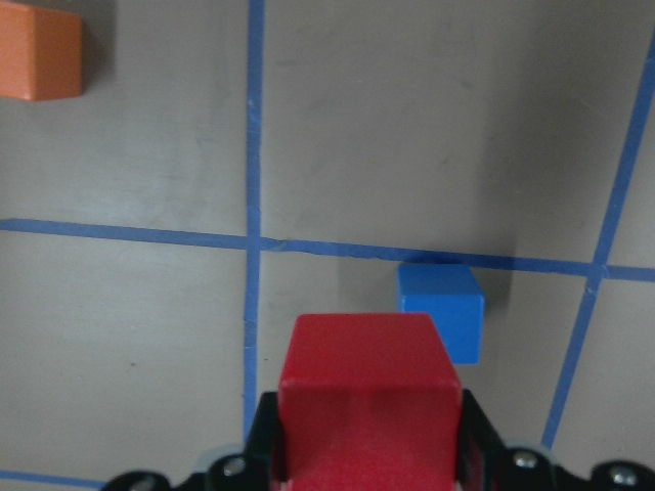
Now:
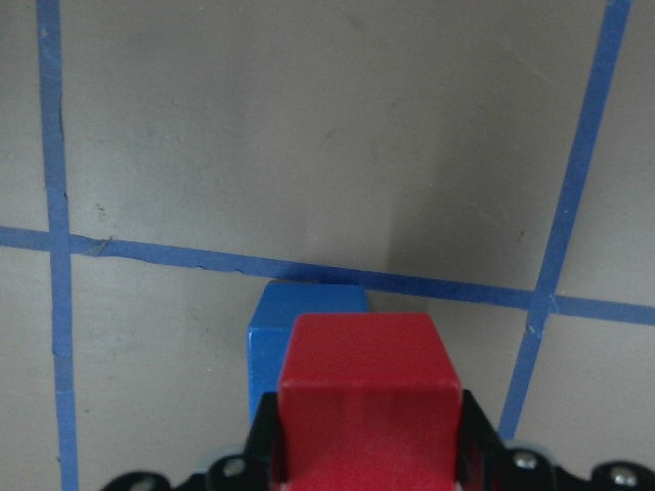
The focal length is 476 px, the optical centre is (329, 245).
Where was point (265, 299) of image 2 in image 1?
[404, 276]
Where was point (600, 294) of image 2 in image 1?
[640, 263]
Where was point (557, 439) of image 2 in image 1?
[608, 369]
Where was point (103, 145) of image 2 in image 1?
[287, 176]
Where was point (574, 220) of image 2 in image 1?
[621, 212]
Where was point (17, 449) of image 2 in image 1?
[215, 389]
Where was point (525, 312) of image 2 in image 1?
[584, 278]
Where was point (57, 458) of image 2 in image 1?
[242, 395]
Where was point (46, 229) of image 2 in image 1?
[245, 234]
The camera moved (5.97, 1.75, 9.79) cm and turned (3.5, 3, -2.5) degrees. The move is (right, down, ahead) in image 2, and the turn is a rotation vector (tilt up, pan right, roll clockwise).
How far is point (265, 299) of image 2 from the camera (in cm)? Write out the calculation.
Match in image 1: (404, 276)
Lens distortion: small
Without the rotation = (404, 276) rotated by (-3.5, -3, 2.5) degrees = (377, 308)
Parallax in x = 377 - 265 = 112 px
Pixels from centre = 377 - 329 = 48 px
Depth = (focal length * move right - pixels from centre * move ahead) / parallax = (476 * 5.97 - 48 * 9.79) / 112 = (2841.72 - 469.92) / 112 = 2371.8 / 112 = 21.2 cm
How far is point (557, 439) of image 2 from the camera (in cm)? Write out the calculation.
Match in image 1: (608, 369)
Lens distortion: small
Without the rotation = (608, 369) rotated by (-3.5, -3, 2.5) degrees = (574, 408)
Parallax in y = 408 - 439 = -31 px
Pixels from centre = 408 - 245 = 163 px
Depth = (focal length * move down - pixels from centre * move ahead) / parallax = (476 * 1.75 - 163 * 9.79) / (-31) = (833 - 1595.77) / (-31) = -762.77 / (-31) = 24.6 cm
